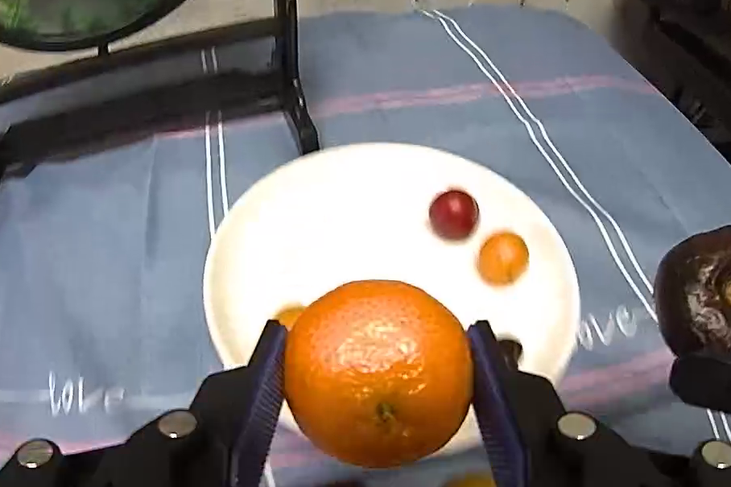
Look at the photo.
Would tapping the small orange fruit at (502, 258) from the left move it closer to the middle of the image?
No
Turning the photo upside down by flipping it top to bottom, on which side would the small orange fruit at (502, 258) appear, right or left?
Right
